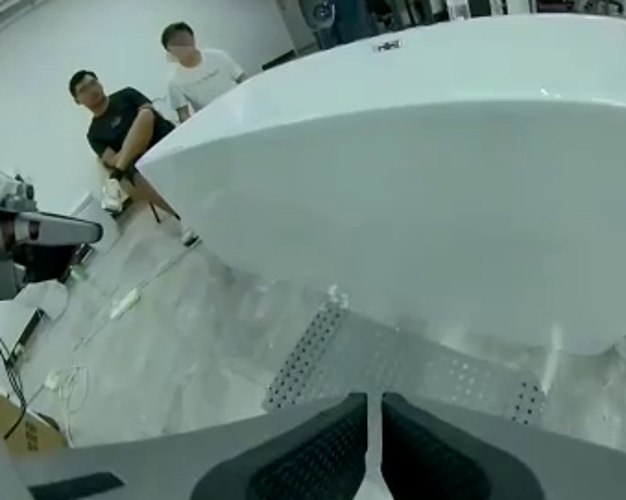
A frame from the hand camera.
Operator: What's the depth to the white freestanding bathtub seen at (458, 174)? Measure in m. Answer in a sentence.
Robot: From the lens, the white freestanding bathtub seen at (458, 174) is about 0.317 meters away.
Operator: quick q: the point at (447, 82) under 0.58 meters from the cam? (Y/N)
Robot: N
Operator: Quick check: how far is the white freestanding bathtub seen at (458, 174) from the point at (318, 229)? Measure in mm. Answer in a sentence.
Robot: The distance from the white freestanding bathtub seen at (458, 174) to the point at (318, 229) is 348 millimeters.
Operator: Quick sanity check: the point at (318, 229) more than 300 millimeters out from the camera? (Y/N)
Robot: Y
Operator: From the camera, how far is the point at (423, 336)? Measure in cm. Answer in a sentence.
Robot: The point at (423, 336) appears at a camera distance of 66.8 centimeters.
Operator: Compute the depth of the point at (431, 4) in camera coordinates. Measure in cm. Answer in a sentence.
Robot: The camera is separated from the point at (431, 4) by 225.9 centimeters.
